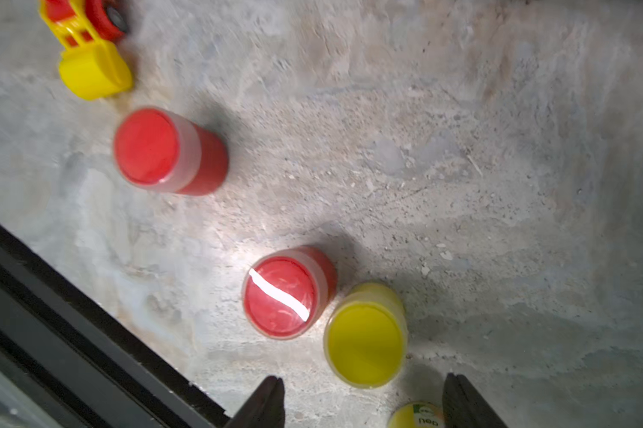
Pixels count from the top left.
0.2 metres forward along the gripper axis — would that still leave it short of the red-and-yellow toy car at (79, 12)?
no
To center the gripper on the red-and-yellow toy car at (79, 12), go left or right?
left
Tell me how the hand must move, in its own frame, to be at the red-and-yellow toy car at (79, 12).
0.130 metres to the left, 0.113 metres up, 0.098 metres forward
